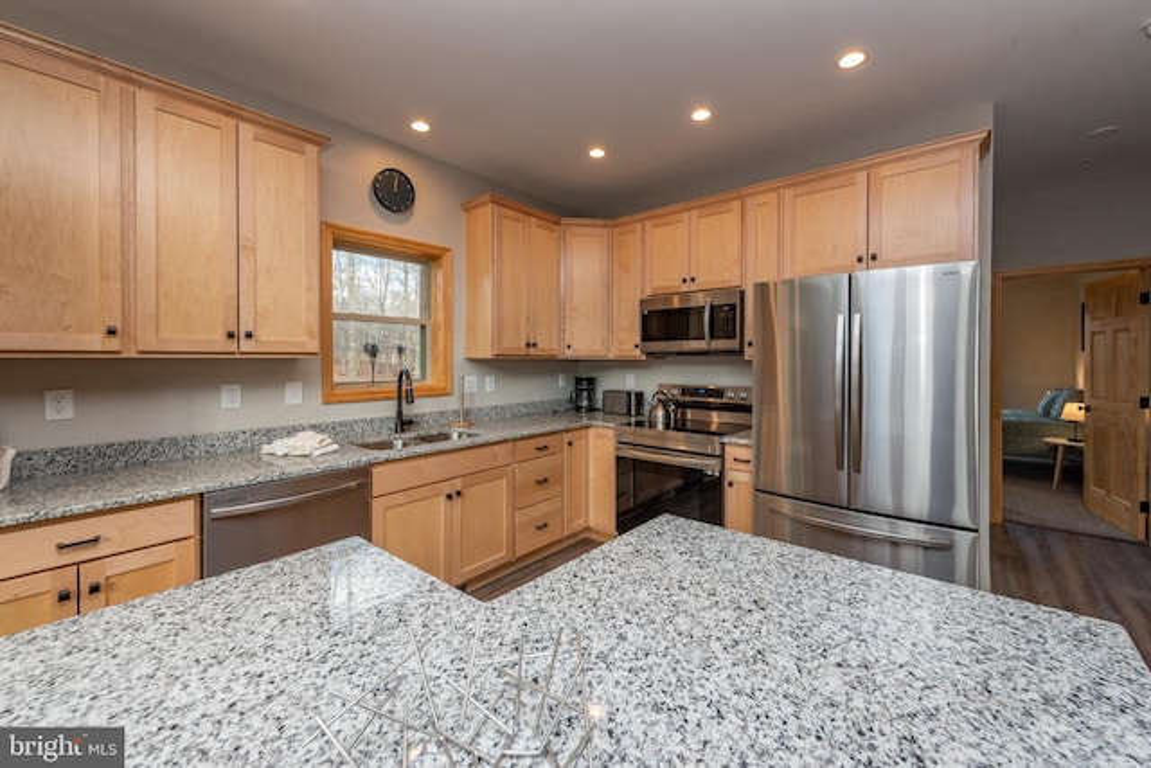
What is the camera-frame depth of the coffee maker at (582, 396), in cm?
431.6
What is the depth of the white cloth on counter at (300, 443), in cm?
232.0
